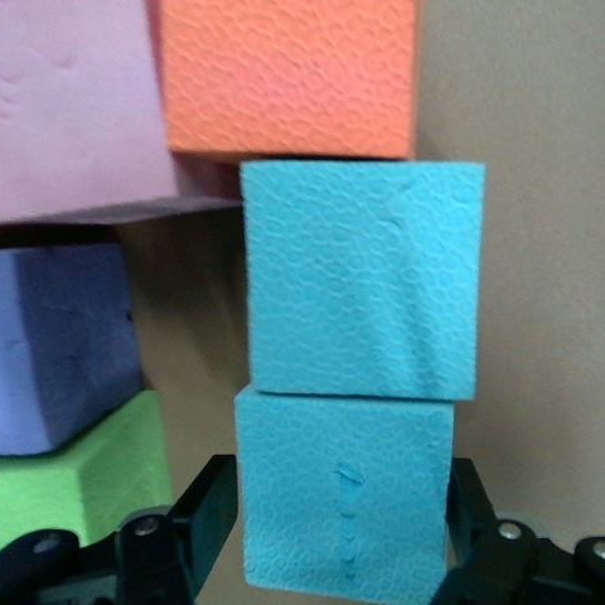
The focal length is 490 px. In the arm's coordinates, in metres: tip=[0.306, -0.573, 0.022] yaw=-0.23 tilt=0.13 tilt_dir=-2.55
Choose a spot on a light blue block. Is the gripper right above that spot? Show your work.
Light blue block: at (345, 506)
Where the gripper would land: (342, 492)
Gap right in the picture ~ 0.005 m
Gap up in the picture ~ 0.013 m (measured in the arm's xy plane; from this camera angle, the point appears below the landing spot)
Picture right, in the arm's axes = (cos(yaw), sin(yaw)) = (cos(-0.23), sin(-0.23)) = (0.974, -0.228)
Picture up, in the arm's axes = (-sin(yaw), cos(yaw)) = (0.228, 0.974)
Move = gap right * picture right + gap up * picture up = 0.005 * (0.974, -0.228) + 0.013 * (0.228, 0.974) = (0.008, 0.012) m
Goal = tip + move = (0.306, -0.573) + (0.008, 0.012) = (0.314, -0.561) m
Length of the move = sqrt(0.008**2 + 0.012**2) = 0.014 m
Lined up (within 0.02 m)? 0.014 < 0.02, so yes
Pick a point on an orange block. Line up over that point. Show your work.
Orange block: at (288, 76)
Where the gripper would land: (342, 492)
Gap right in the picture ~ -0.005 m
Gap up in the picture ~ 0.124 m
Picture right, in the arm's axes = (cos(yaw), sin(yaw)) = (cos(-0.23), sin(-0.23)) = (0.974, -0.228)
Picture up, in the arm's axes = (-sin(yaw), cos(yaw)) = (0.228, 0.974)
Move = gap right * picture right + gap up * picture up = -0.005 * (0.974, -0.228) + 0.124 * (0.228, 0.974) = (0.023, 0.122) m
Goal = tip + move = (0.306, -0.573) + (0.023, 0.122) = (0.329, -0.451) m
Length of the move = sqrt(0.023**2 + 0.122**2) = 0.124 m
Lined up to begin with (within 0.02 m)? 0.124 >= 0.02, so no
